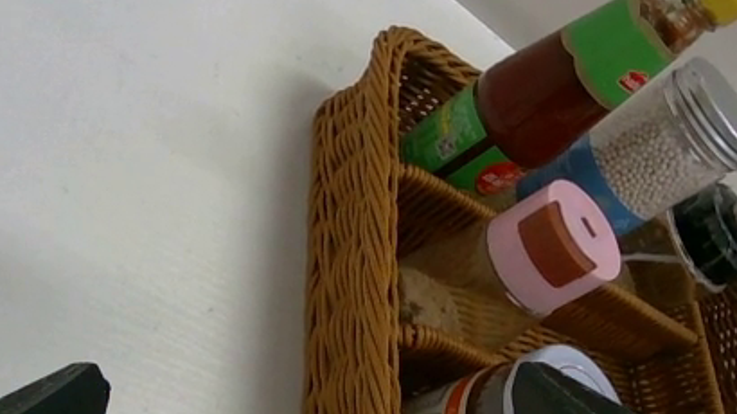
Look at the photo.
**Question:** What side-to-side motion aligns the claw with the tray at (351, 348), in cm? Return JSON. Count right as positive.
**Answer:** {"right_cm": 1.4}

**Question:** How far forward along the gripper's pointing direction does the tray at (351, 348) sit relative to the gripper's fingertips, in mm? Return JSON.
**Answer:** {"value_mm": 83}

